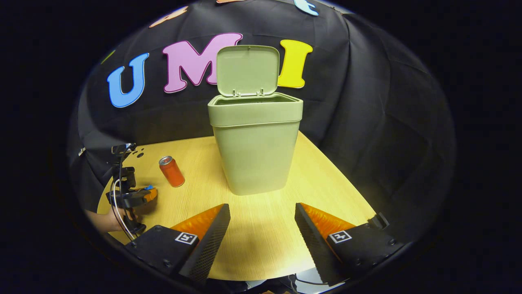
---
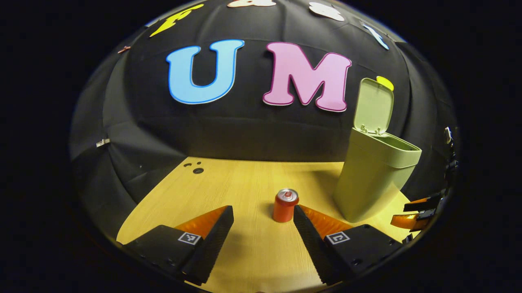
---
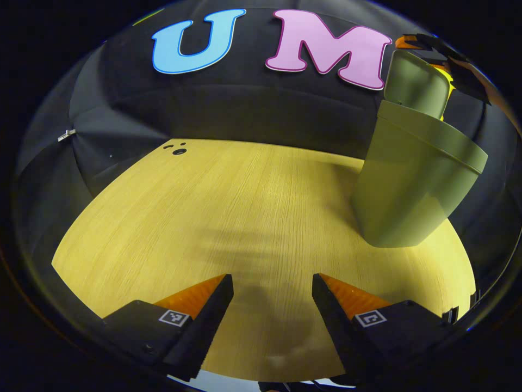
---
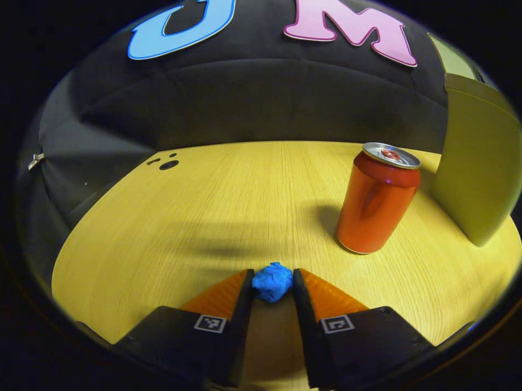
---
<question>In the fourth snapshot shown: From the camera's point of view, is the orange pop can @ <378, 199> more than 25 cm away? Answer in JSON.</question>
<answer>{"value": false}</answer>
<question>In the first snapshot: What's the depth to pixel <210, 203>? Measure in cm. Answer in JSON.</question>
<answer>{"value_cm": 34.4}</answer>
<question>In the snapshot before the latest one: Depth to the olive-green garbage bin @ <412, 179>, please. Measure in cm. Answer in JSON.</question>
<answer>{"value_cm": 18.0}</answer>
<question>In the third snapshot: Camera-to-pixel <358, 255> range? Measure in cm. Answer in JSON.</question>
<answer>{"value_cm": 27.6}</answer>
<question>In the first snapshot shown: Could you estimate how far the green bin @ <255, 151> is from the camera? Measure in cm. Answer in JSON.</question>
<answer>{"value_cm": 28.7}</answer>
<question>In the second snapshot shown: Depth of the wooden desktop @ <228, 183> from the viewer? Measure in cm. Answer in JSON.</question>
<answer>{"value_cm": 49.3}</answer>
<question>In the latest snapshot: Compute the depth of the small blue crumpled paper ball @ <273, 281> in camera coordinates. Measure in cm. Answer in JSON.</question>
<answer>{"value_cm": 11.5}</answer>
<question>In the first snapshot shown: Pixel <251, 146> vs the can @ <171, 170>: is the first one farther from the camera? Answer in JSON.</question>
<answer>{"value": false}</answer>
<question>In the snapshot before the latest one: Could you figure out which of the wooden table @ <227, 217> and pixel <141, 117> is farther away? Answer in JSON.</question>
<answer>{"value": "pixel <141, 117>"}</answer>
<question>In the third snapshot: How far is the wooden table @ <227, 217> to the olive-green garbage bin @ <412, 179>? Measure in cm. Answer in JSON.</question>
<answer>{"value_cm": 33.9}</answer>
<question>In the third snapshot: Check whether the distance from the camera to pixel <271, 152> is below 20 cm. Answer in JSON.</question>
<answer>{"value": false}</answer>
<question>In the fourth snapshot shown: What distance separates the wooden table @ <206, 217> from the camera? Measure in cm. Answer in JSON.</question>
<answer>{"value_cm": 22.3}</answer>
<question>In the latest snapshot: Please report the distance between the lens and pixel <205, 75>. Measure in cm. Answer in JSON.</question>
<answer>{"value_cm": 29.5}</answer>
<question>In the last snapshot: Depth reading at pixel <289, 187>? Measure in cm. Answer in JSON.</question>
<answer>{"value_cm": 26.9}</answer>
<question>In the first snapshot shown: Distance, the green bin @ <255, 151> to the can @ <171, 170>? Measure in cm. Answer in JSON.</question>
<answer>{"value_cm": 29.6}</answer>
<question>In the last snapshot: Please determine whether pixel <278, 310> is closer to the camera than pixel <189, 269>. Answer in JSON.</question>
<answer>{"value": true}</answer>
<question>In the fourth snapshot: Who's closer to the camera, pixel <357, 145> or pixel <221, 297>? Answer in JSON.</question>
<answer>{"value": "pixel <221, 297>"}</answer>
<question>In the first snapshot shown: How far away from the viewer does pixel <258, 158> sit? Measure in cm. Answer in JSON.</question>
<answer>{"value_cm": 30.0}</answer>
